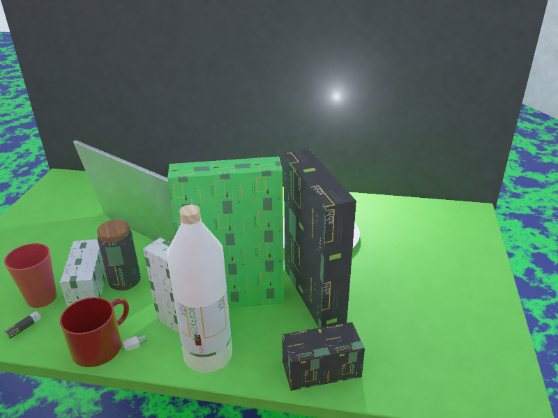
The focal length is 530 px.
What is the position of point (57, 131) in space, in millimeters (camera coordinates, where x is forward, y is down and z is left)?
(1480, -216, 616)

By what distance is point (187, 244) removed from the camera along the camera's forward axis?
79.4 centimetres

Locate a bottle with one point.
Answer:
(200,293)

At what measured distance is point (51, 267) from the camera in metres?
1.050

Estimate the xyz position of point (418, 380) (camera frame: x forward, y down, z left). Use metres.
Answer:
(0.905, 0.292, -0.238)

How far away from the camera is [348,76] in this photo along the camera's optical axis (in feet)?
4.102

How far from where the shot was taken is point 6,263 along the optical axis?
1019 millimetres

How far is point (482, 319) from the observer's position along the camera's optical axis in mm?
1022

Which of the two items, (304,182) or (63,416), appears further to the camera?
(63,416)

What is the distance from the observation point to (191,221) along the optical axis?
78.5cm

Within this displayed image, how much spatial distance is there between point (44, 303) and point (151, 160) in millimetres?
538

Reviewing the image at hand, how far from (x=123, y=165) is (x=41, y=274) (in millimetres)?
269

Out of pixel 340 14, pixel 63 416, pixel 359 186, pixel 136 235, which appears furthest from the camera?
pixel 63 416

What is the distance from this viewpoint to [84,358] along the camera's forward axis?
36.50 inches

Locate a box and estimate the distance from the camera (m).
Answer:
(318, 236), 0.908 m

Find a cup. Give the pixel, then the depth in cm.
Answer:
(33, 277), 101.6 cm

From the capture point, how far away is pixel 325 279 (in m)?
0.930

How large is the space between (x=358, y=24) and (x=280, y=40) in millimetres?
180

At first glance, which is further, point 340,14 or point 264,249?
point 340,14

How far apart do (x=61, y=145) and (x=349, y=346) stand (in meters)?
1.047
